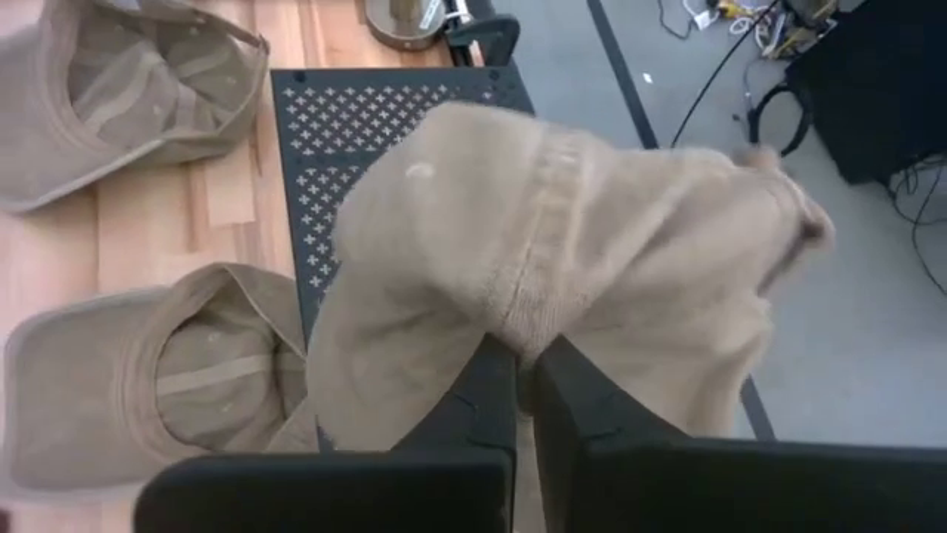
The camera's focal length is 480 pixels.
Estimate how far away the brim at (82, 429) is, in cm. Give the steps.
Actual size: about 14.3 cm
Endpoints: (82, 500), (84, 303)
Size in pixels = sqrt((84 - 82)^2 + (500 - 303)^2) = 197 px
Depth = focal length * actual size / size in pixels = 480 * 14.3 / 197 = 34.8 cm
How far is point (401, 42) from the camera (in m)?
0.587
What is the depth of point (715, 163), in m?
0.125
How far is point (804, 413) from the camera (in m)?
1.531
